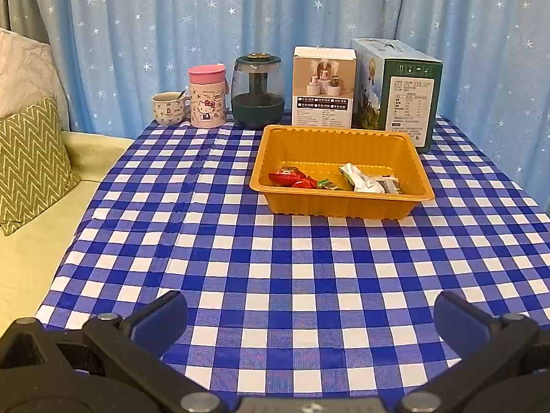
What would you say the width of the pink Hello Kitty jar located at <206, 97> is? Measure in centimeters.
I'd say 8.5 cm.
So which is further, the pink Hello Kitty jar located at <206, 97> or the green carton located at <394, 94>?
The pink Hello Kitty jar is farther.
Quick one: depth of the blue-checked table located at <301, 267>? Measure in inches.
Somewhere near 19.6 in.
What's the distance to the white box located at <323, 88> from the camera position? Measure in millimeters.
787 mm, roughly.
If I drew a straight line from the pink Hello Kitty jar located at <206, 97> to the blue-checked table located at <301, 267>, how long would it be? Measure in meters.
approx 0.522 m
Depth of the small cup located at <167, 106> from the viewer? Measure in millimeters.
The depth is 837 mm.
